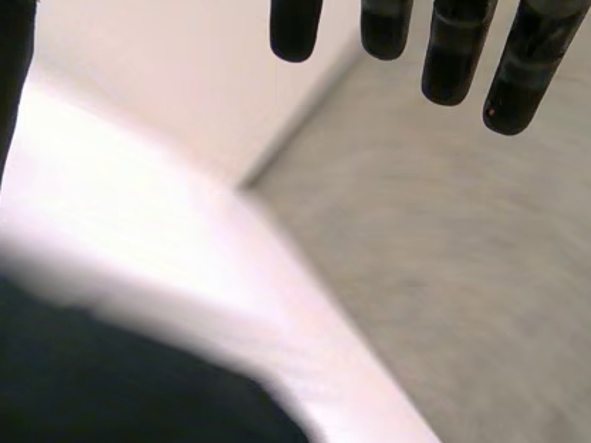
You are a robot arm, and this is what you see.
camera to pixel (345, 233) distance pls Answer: 0.817m
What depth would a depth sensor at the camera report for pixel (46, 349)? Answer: 0.306m
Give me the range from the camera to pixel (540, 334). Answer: 0.610m
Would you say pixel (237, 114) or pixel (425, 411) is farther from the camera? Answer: Pixel (237, 114)
